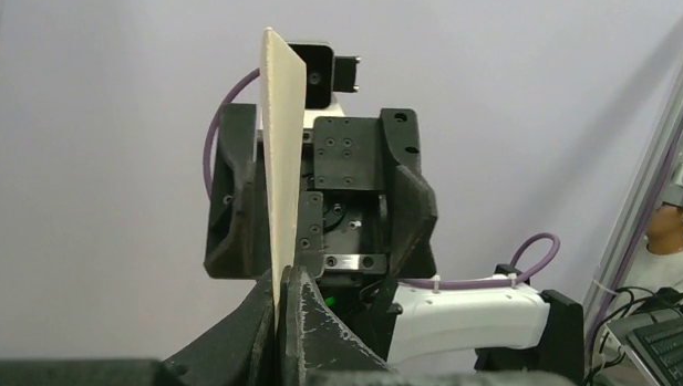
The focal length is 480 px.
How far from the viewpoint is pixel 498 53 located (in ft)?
2.43

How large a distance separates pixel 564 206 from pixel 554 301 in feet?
1.24

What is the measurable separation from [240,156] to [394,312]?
20.4cm

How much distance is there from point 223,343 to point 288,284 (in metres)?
0.04

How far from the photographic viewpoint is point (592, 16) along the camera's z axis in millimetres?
738

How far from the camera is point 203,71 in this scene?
2.370ft

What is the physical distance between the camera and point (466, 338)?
0.44m

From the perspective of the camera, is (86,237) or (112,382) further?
(86,237)

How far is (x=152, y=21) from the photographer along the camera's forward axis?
70.4cm

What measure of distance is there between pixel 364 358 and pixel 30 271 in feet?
2.88

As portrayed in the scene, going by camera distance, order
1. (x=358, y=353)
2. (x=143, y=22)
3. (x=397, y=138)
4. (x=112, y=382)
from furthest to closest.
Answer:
(x=143, y=22) > (x=397, y=138) > (x=358, y=353) > (x=112, y=382)

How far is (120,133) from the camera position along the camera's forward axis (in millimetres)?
734

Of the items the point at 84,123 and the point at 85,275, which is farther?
the point at 85,275

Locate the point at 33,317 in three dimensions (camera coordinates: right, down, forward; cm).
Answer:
(-53.3, 21.7, 78.5)

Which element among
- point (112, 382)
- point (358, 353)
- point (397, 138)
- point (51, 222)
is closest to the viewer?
point (112, 382)

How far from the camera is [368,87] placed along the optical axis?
29.08 inches

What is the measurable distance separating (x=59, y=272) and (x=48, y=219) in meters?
0.09

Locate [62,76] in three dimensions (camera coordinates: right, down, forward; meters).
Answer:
(-0.435, -0.181, 0.713)

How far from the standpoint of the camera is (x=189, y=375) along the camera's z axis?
6.6cm

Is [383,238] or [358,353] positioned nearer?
[358,353]

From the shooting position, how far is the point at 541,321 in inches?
18.30

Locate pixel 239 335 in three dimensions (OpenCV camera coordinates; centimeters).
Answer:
(-2.0, 2.7, 9.0)

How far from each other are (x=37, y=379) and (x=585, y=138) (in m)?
0.85
